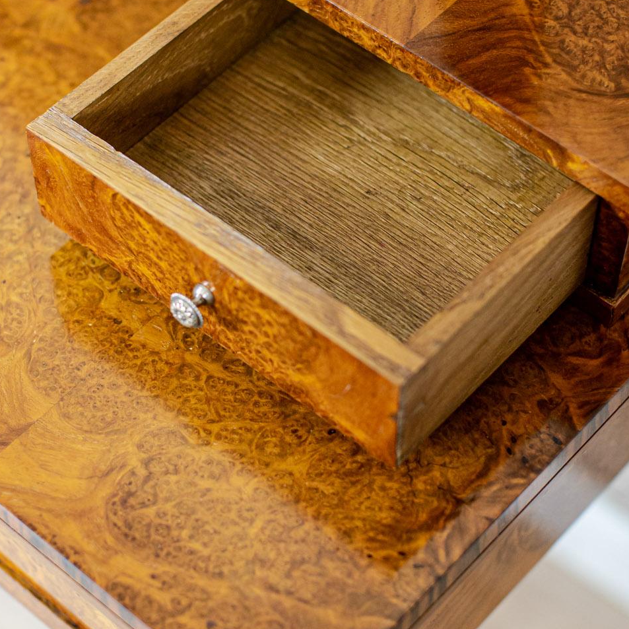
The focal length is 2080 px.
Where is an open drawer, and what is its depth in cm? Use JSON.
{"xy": [315, 210], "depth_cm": 88.1}
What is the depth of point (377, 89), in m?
0.93
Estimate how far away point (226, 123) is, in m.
0.91
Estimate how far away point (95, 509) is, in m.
0.81
